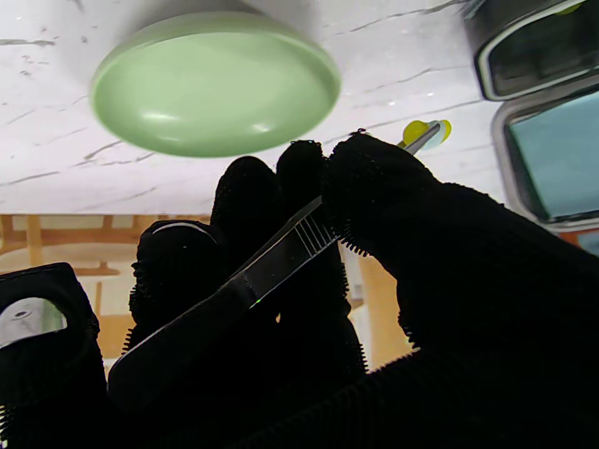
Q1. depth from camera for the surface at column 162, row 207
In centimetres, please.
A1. 33.5 centimetres

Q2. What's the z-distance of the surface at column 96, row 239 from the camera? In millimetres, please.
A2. 393 millimetres

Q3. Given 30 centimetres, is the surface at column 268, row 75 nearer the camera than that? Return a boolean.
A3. true

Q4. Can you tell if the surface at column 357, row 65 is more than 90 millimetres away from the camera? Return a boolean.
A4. true

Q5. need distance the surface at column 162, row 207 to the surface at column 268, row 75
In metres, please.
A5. 0.236 metres

